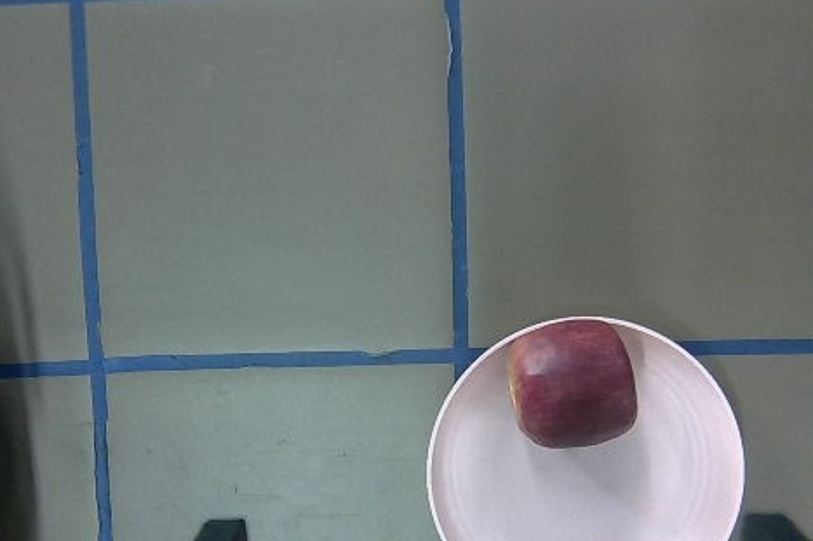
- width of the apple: 7.2cm
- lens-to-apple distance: 45.2cm
